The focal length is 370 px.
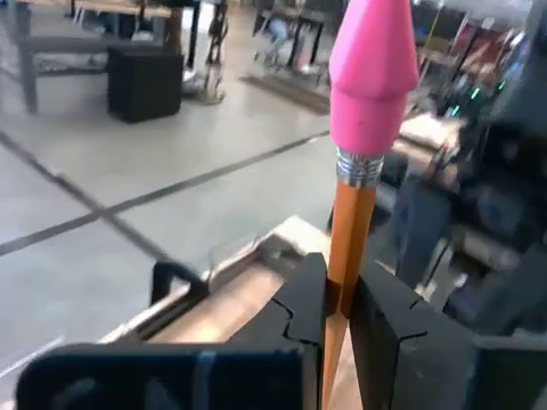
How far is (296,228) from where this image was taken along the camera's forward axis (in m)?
0.837

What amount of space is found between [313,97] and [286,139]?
1626mm

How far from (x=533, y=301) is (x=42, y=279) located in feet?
6.377

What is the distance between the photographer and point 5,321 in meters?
1.512

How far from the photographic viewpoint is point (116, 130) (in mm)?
3186

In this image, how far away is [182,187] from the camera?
262.4 centimetres

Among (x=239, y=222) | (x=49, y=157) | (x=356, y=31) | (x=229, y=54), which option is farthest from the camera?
(x=229, y=54)

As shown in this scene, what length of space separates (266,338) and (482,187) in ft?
0.655

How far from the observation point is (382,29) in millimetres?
58

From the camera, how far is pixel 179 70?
11.343 feet

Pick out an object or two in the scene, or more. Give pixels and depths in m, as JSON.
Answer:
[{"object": "orange pencil", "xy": [349, 216], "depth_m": 0.079}]

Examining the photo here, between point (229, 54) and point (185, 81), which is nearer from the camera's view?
point (185, 81)

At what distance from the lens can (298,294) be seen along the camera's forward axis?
7.7cm

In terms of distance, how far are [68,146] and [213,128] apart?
130.0 centimetres

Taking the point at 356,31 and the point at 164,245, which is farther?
the point at 164,245

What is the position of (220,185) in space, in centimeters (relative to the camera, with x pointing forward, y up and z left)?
(276.2, 14.7, 38.3)

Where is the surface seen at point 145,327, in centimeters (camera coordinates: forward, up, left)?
(53.3, -17.3, 17.9)

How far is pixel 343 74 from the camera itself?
0.208ft
